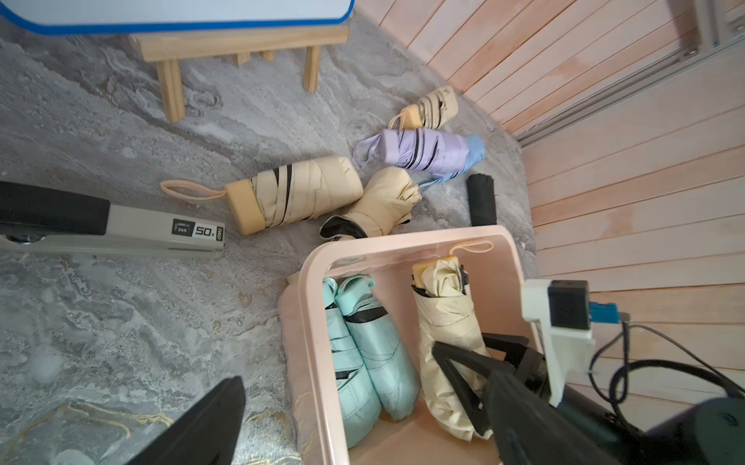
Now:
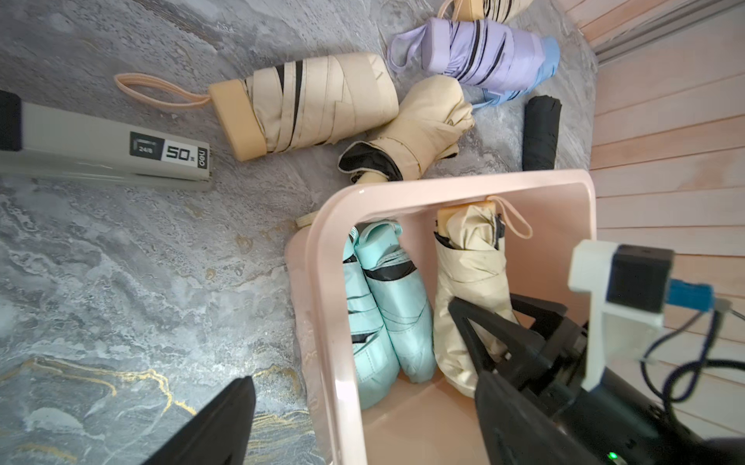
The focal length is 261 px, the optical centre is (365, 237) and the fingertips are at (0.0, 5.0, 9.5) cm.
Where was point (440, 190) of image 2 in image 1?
[394, 242]
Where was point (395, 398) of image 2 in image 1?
[378, 436]
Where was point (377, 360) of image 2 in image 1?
[359, 395]
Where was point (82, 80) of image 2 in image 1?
[137, 186]
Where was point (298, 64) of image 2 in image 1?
[289, 166]
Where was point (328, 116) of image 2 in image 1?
[310, 199]
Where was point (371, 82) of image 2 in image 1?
[341, 175]
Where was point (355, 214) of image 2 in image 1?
[329, 259]
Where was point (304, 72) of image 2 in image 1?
[293, 172]
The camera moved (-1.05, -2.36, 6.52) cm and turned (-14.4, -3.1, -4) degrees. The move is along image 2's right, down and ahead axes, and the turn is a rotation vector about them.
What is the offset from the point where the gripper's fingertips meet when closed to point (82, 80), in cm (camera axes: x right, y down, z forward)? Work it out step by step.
Match in image 1: (137, 186)
Lens distortion: small
Corrected for the turn = (137, 186) rotated by (14.4, 3.1, 4) degrees = (148, 100)
Shift in x = 148 - 82 = 66 px
Pixels from centre = 148 - 365 = -217 px
Depth = (focal length · move right - pixels from centre · move ahead) / shift = (261 · (-1.05) - (-217) · 6.52) / 66 = (-274.05 - (-1414.84)) / 66 = 1140.79 / 66 = 17.3 cm
Right of the camera ≈ -18.8 cm
Down from the camera ≈ -9.9 cm
From the fingertips = (right, down, depth) - fingertips = (-18.8, -9.9, 17.3) - (0.0, 5.0, 9.5) = (-18.8, -14.9, 7.8) cm
Would the fingertips close on that exact spot? no
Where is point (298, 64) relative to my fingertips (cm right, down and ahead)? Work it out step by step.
Match in image 1: (289, 166)
Lens distortion: small, but non-square pixels can throw off triangulation
Estimated depth ≈ 20.9 cm
Right of the camera ≈ -5.4 cm
Down from the camera ≈ -13.0 cm
From the fingertips = (right, down, depth) - fingertips = (-5.4, -13.0, 20.9) - (0.0, 5.0, 9.5) = (-5.4, -18.0, 11.4) cm
Would the fingertips close on that exact spot? no
